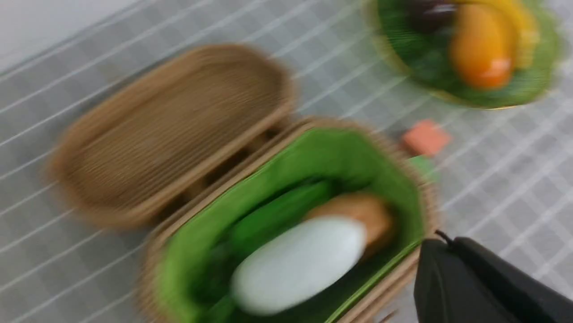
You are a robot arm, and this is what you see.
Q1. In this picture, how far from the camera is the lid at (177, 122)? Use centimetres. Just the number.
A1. 45.3

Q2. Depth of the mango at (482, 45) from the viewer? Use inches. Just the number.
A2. 18.8

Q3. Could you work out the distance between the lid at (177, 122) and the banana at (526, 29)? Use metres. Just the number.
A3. 0.445

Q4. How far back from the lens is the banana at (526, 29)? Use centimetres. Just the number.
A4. 51.2

